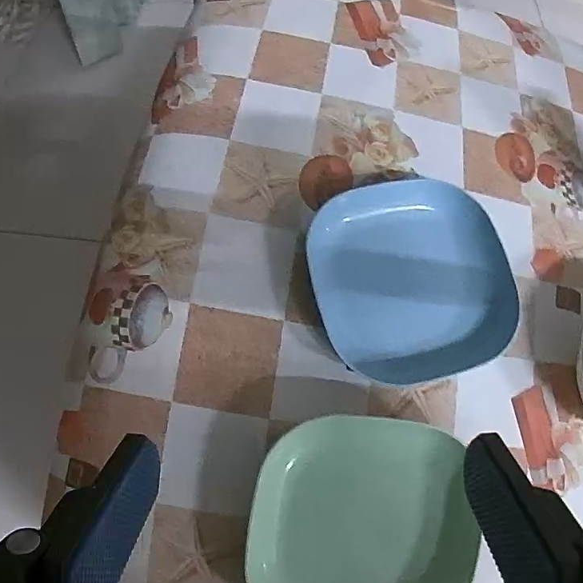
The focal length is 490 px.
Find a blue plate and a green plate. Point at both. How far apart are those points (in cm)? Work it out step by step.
Blue plate: pixel (410, 280), depth ≈ 34.4 cm
Green plate: pixel (363, 527), depth ≈ 28.6 cm
Offset across the image ≈ 16.2 cm
Depth offset = 34.4 − 28.6 = 5.8 cm
Straight-line distance = √(offset across the image² + depth offset²) = √(16.2² + 5.8²) = 17.2 cm
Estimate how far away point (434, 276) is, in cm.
34.7
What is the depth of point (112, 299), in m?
0.314
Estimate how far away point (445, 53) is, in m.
0.413
